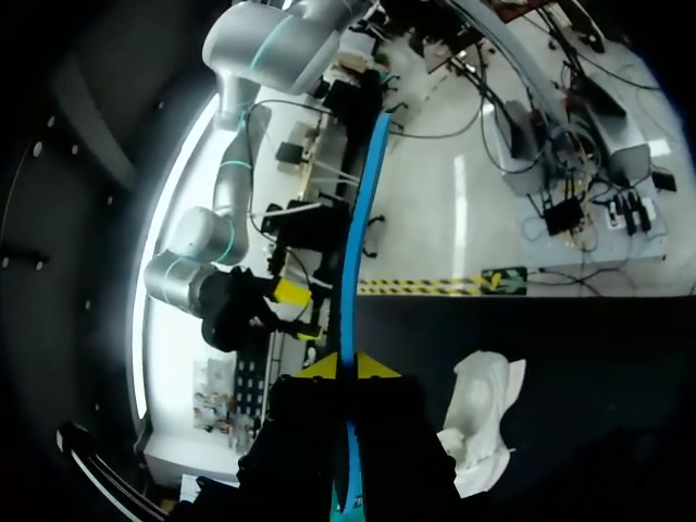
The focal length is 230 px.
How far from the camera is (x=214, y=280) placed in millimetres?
304

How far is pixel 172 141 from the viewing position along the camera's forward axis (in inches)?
81.85

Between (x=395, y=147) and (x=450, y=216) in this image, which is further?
(x=395, y=147)

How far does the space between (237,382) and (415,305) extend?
262.3cm

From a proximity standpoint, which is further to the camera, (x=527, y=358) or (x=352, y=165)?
(x=352, y=165)

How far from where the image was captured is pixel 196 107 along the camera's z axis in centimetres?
218.7

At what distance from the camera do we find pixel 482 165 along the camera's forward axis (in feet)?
4.060

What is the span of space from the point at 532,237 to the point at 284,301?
42.39 inches

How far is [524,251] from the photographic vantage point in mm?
835

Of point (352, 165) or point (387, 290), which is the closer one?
point (387, 290)

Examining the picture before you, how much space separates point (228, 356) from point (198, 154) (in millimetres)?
2894

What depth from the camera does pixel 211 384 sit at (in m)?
2.177

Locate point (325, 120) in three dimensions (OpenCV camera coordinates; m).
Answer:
(-0.337, -2.131, 2.832)

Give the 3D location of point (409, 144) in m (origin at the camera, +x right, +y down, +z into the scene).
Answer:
(0.631, -1.285, 2.096)

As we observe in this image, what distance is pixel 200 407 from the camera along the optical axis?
2.325m

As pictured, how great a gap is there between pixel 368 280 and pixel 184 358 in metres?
2.661

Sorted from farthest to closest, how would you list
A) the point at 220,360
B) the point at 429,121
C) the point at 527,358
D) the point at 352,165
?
the point at 352,165
the point at 220,360
the point at 429,121
the point at 527,358

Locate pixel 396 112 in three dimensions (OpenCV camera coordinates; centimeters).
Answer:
(62.3, -203.1, 247.9)

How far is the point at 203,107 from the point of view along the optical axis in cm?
223.0

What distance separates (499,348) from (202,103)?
400.4 cm

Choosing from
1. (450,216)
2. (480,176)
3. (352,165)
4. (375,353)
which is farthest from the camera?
(352,165)

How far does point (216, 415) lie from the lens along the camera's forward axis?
2397 mm

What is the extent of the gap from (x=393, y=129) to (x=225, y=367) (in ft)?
11.587
